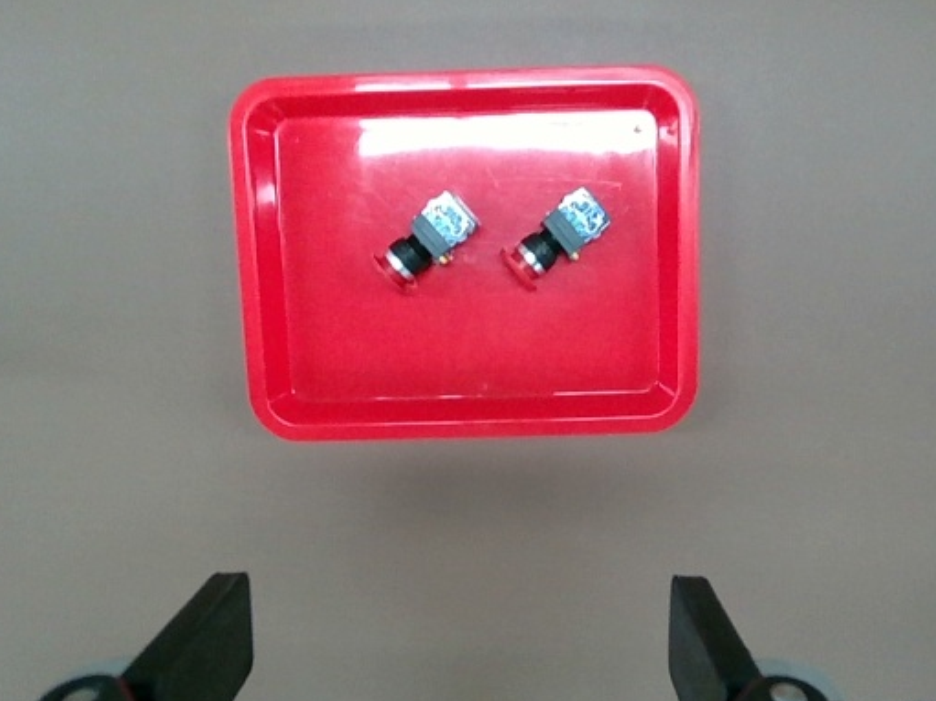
Compute the lateral displacement of the red tray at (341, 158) from the center of the fingertips. -> left 114 mm
Checking: how far is the red tray from my camera right now? -> 528 mm
How far should the fingers shift up or down, in the wrist frame, to be in line with the red tray? -> up 152 mm
